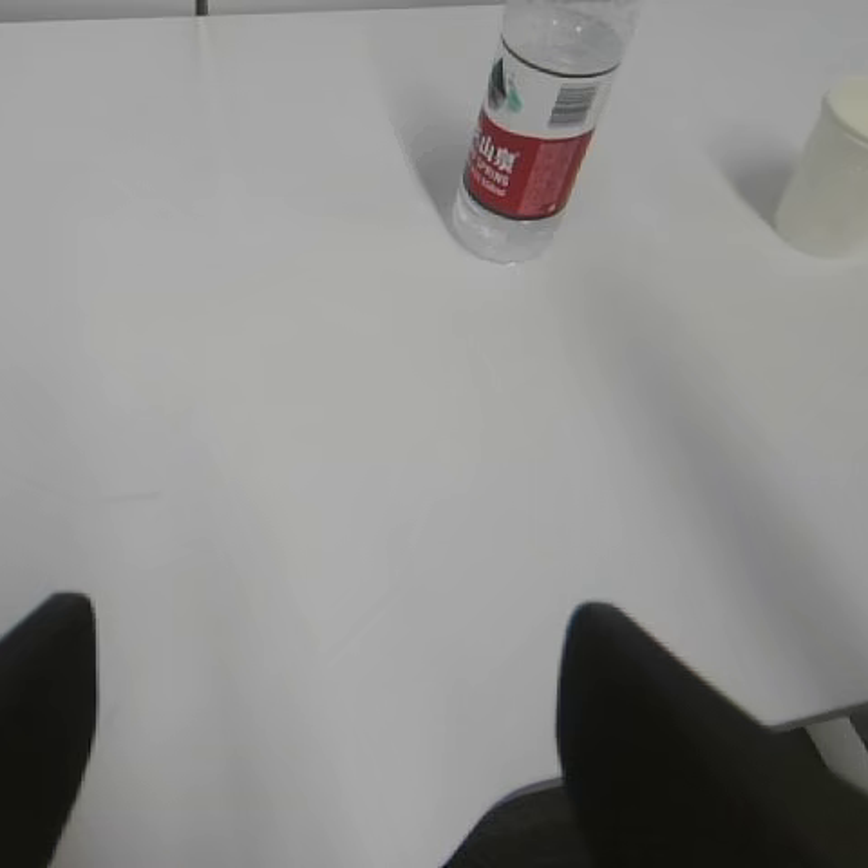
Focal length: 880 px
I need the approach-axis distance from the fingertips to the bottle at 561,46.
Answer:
31.7 centimetres
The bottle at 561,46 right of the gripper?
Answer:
yes
